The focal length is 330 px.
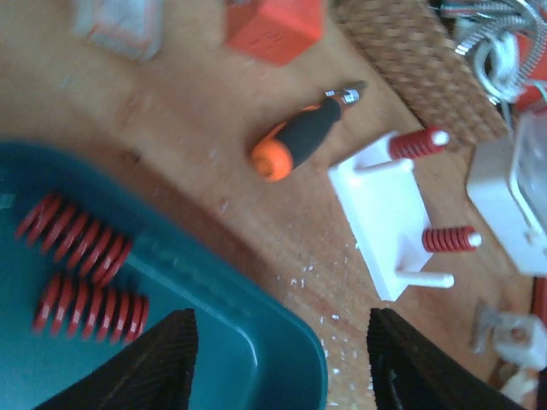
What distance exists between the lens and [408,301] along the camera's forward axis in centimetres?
39.6

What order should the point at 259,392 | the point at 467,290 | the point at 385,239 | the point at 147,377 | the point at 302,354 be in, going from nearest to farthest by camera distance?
the point at 147,377 → the point at 302,354 → the point at 259,392 → the point at 385,239 → the point at 467,290

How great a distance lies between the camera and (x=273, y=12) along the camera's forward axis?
23.8cm

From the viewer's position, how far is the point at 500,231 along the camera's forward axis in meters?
0.543

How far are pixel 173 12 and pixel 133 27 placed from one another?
0.179ft

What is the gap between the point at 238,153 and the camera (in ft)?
0.904

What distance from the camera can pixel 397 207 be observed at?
37.7 centimetres

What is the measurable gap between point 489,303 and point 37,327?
0.591 metres

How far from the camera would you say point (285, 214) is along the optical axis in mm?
298

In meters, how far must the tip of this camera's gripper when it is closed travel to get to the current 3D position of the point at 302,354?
0.148

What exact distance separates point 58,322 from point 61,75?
5.78 inches

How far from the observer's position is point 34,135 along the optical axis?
19.2cm

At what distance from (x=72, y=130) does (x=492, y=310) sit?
1.996 feet

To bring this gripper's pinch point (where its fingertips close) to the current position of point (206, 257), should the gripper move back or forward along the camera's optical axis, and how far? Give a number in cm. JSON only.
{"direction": "forward", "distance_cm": 8.3}

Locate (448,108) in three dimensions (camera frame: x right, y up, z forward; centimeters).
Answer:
(20.8, 12.3, 40.6)

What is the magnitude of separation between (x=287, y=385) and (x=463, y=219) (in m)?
0.399

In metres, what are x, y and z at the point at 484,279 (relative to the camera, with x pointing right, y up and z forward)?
(0.326, -0.112, 0.525)

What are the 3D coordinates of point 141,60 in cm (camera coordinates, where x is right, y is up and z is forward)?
(-9.8, 10.6, 23.5)

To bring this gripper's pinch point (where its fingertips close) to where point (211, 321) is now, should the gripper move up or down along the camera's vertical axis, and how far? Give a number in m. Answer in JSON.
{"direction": "down", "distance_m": 0.048}

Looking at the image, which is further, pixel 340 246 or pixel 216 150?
pixel 340 246

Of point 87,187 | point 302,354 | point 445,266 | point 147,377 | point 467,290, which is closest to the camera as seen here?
point 147,377

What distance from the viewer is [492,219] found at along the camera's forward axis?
52.9cm

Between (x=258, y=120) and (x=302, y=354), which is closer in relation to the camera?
(x=302, y=354)

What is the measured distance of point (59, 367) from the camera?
185 mm

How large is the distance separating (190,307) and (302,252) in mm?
113

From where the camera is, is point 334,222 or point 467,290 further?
point 467,290

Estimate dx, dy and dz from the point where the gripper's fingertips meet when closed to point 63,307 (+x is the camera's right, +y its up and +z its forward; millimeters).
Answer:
(-109, -16, 70)
